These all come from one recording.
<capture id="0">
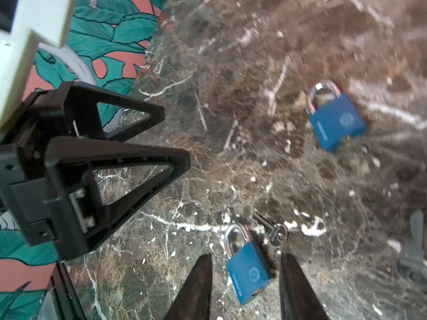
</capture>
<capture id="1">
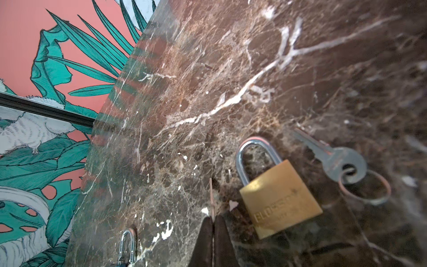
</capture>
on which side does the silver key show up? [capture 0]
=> right
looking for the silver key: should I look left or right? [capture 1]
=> right
